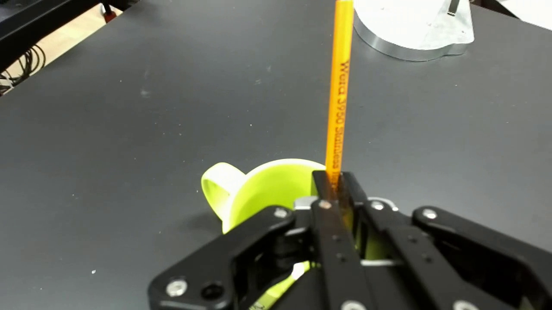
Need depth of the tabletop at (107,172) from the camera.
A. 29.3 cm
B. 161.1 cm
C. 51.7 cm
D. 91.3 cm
A
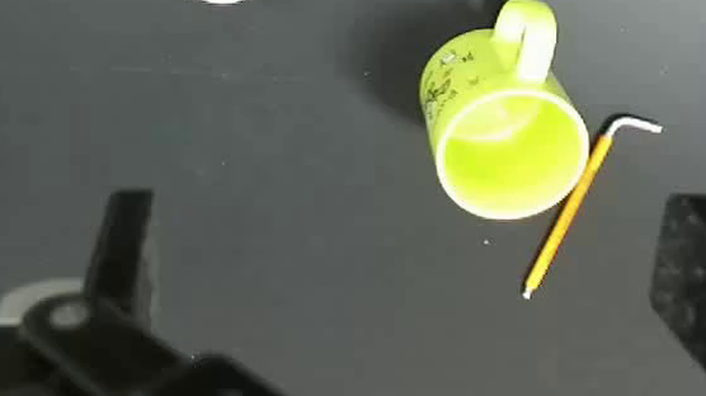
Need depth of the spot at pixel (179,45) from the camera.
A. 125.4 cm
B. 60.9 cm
B
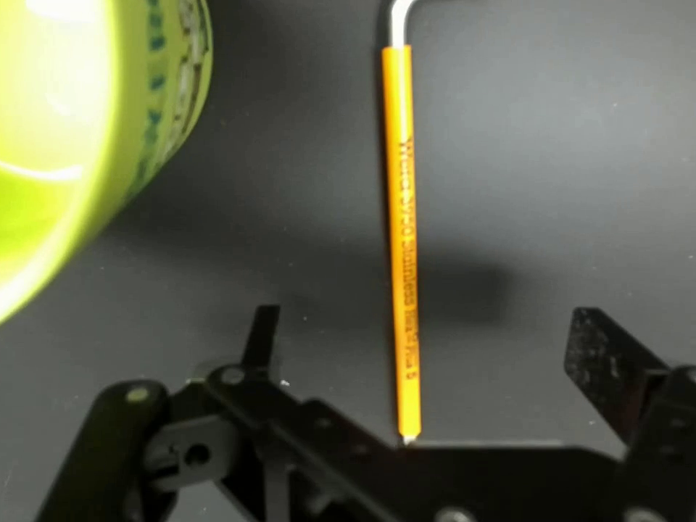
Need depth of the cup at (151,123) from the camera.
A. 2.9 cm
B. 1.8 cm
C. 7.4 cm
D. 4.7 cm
C
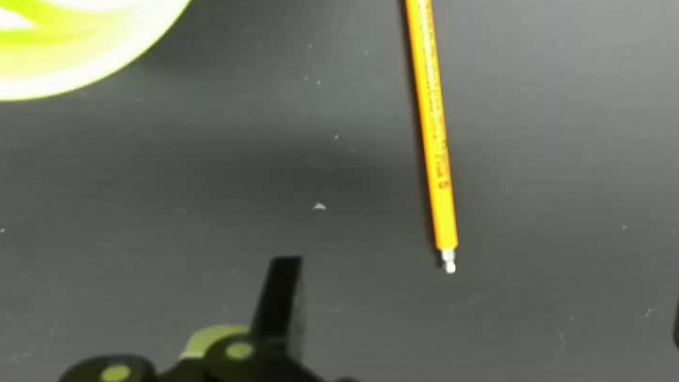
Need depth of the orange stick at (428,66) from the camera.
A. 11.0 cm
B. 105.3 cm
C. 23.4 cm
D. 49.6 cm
C
